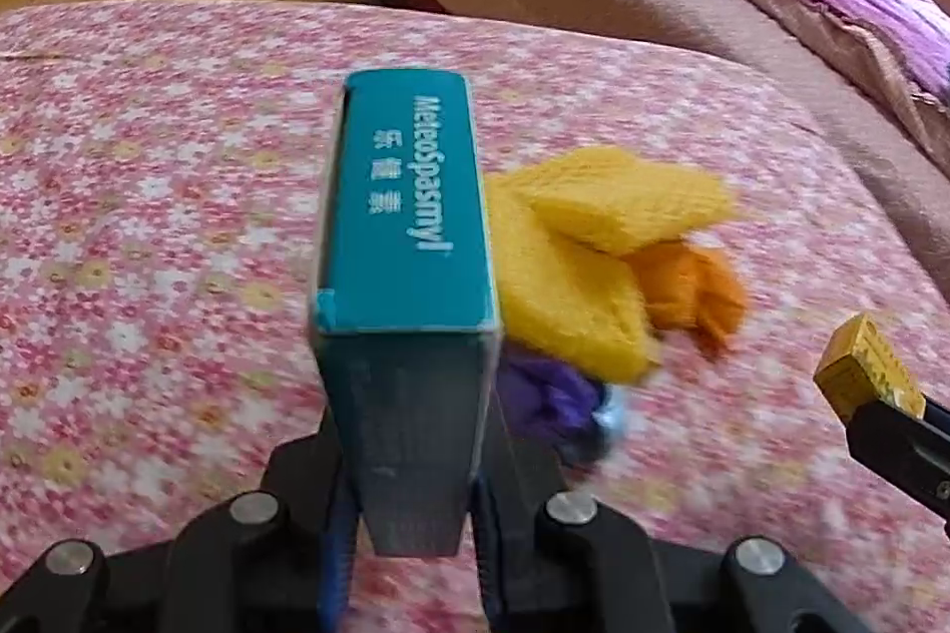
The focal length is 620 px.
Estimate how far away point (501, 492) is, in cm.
7.9
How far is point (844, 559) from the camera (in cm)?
15.9
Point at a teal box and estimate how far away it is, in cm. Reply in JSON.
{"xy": [404, 297], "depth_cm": 5.9}
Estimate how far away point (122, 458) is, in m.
0.151
